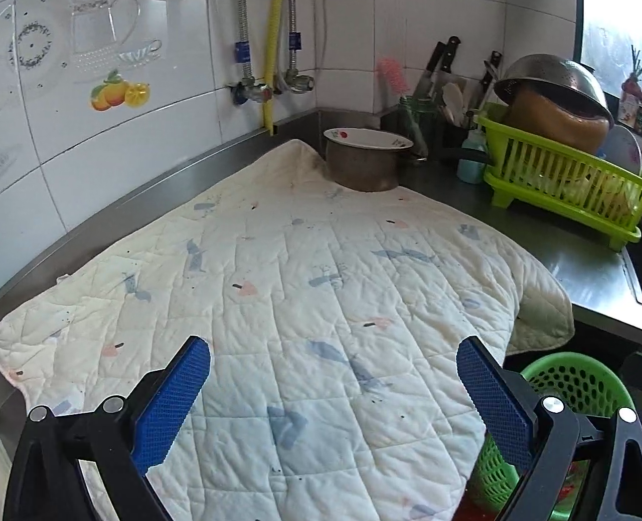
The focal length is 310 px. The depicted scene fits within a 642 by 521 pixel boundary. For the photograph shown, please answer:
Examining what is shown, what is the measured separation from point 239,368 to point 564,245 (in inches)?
23.09

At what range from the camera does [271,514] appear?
0.624ft

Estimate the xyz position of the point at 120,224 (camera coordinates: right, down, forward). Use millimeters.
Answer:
(-295, -51, 384)

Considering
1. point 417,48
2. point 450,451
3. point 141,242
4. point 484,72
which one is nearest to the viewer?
point 450,451

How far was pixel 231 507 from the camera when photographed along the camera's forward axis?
19.3 centimetres

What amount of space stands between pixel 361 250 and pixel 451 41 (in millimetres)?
657

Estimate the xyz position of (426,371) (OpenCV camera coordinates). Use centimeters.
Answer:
(10.9, 11.6, 29.5)

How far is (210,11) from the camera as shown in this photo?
0.374 meters

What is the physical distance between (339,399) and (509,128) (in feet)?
1.693

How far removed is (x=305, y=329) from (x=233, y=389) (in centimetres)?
10.6

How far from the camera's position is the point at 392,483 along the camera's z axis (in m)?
0.209

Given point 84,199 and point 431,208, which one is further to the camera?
point 431,208

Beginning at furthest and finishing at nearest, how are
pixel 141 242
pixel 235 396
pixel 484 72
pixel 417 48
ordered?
1. pixel 417 48
2. pixel 484 72
3. pixel 141 242
4. pixel 235 396

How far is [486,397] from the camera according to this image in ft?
0.271

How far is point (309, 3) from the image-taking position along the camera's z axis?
531mm

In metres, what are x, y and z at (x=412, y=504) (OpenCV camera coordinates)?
(0.074, 0.206, 0.191)

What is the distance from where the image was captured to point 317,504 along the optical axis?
0.648ft

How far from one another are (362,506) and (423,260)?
0.331m

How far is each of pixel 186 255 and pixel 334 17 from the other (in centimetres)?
60.8

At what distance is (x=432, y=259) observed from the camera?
0.431 m

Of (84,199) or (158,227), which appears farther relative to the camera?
(158,227)

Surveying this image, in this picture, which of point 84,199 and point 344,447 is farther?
point 84,199

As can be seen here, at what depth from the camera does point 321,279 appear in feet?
1.344
